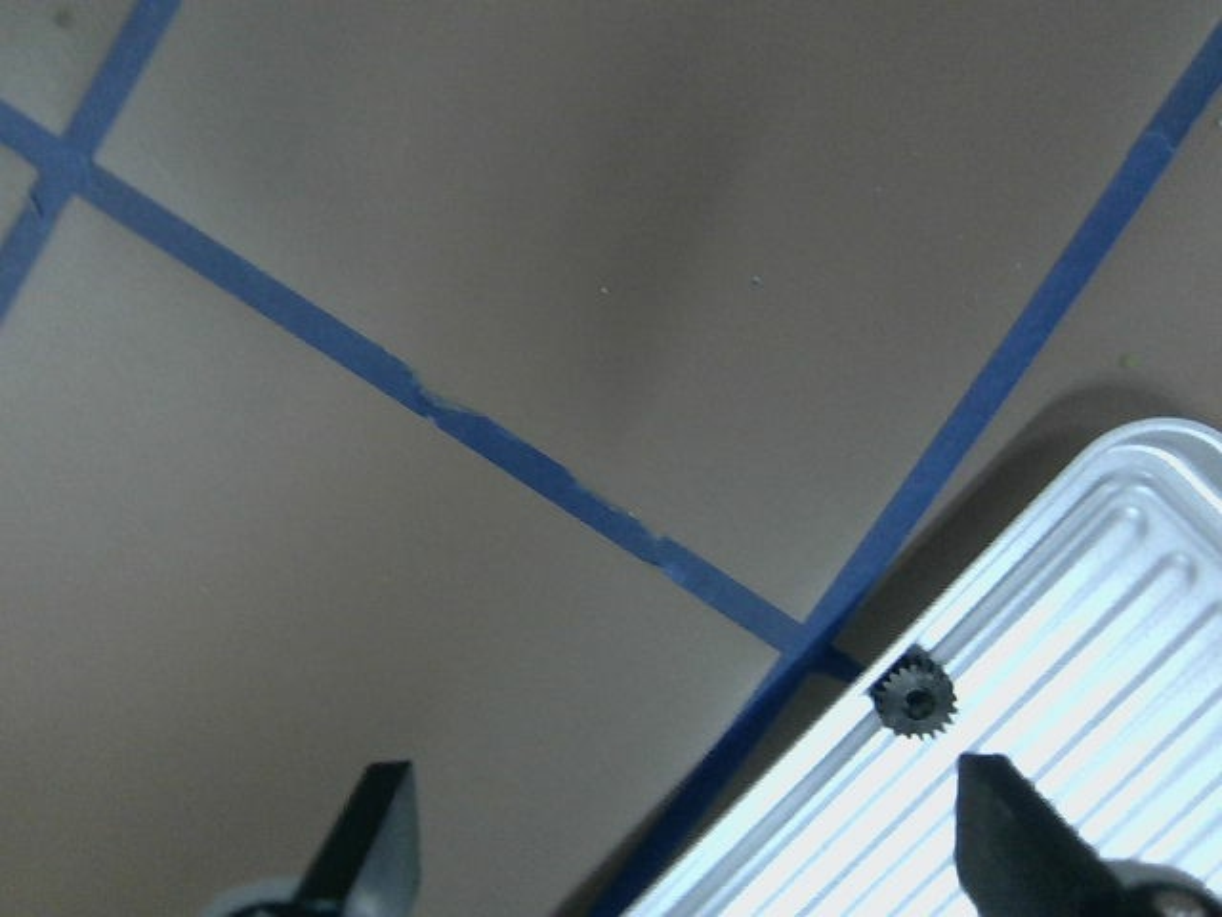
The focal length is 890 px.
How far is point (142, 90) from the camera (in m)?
0.232
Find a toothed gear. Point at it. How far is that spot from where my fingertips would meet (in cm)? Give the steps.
Where the fingertips would meet: at (680, 778), depth: about 16.0 cm
Toothed gear: at (913, 696), depth: about 24.1 cm
Ahead = object depth - fingertip depth = 24.1 - 16.0 = 8.1 cm
Right of the fingertips: about 6.9 cm
Down from the fingertips: about 0.7 cm
Straight-line distance = sqrt(ahead^2 + right^2 + down^2) = sqrt(8.1^2 + 6.9^2 + 0.7^2) = 10.7 cm
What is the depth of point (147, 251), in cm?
23.8
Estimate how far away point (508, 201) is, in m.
0.234
